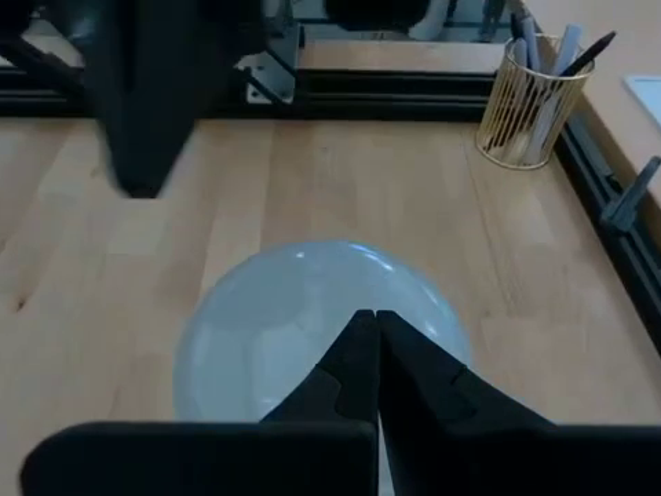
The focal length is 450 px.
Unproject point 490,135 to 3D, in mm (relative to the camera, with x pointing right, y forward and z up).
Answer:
(162, 454, 114)

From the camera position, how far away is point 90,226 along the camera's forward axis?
1.267 feet

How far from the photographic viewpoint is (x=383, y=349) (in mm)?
86

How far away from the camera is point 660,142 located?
0.484m

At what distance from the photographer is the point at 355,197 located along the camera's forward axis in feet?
1.371

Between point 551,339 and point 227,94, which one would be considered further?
point 227,94

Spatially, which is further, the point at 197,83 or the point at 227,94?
the point at 227,94

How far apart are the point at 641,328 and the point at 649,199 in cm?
16.2

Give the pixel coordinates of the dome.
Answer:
(320, 317)

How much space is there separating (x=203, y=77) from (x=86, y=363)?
0.836 feet

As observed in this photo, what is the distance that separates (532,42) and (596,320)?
24.9cm

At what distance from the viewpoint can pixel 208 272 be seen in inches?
14.16

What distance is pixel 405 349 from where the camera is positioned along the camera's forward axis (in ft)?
0.271

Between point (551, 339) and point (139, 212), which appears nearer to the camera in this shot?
point (551, 339)

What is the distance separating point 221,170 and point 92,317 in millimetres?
180

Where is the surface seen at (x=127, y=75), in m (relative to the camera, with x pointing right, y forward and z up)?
(-0.052, 0.114, 0.044)

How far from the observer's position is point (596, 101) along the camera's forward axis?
0.533 metres

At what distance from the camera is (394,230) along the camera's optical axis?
1.288ft
